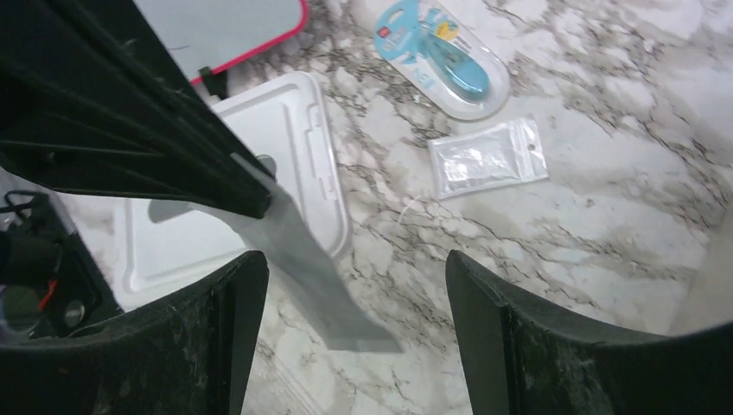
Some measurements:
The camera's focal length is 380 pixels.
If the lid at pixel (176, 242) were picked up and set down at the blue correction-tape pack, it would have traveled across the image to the right.
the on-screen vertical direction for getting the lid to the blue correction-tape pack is up
